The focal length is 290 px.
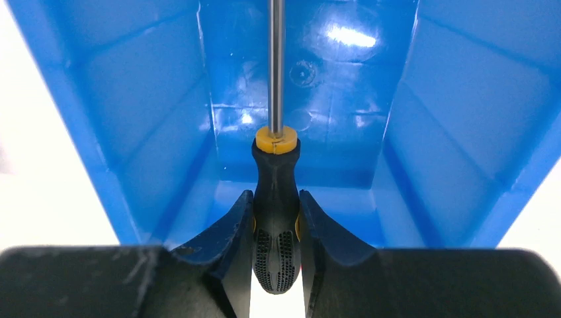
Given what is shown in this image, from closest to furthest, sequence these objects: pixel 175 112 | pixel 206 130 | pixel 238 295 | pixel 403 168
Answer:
1. pixel 238 295
2. pixel 175 112
3. pixel 403 168
4. pixel 206 130

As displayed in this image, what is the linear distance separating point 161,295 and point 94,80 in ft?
0.251

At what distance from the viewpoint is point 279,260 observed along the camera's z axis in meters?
0.131

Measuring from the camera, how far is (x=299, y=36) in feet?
0.570

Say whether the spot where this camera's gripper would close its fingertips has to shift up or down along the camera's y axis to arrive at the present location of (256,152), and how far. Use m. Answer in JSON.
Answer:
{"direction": "up", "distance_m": 0.022}

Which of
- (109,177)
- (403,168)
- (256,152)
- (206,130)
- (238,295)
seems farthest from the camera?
(206,130)

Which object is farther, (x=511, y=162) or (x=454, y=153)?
(x=454, y=153)

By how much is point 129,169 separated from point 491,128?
13.3 centimetres

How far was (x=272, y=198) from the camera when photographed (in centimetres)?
12.5

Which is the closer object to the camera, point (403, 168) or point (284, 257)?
point (284, 257)

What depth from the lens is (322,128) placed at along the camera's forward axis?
208mm

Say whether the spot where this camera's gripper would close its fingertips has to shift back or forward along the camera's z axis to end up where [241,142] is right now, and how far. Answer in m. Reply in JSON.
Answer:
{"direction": "forward", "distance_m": 0.068}

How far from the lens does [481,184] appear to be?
105 mm

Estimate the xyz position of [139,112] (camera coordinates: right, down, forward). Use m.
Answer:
(-0.056, -0.019, 0.112)

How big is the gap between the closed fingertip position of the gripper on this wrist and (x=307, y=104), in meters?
0.078

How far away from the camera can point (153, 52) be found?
12.0 centimetres

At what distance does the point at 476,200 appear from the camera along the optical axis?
0.107 meters

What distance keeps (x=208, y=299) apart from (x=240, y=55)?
0.515 ft

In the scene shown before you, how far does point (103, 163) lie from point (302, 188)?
16.3cm

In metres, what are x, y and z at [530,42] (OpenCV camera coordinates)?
(0.076, -0.037, 0.087)

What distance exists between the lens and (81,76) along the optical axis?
0.267 ft

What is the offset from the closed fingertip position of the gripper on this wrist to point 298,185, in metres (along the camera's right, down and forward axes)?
(0.015, 0.002, 0.088)

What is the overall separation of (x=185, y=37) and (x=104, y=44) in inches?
2.72

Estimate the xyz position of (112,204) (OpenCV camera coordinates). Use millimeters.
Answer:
(-63, 16, 105)

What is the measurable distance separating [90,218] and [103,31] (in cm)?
25.5

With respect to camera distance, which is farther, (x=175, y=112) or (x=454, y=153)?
(x=175, y=112)

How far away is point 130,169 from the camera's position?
0.353 feet
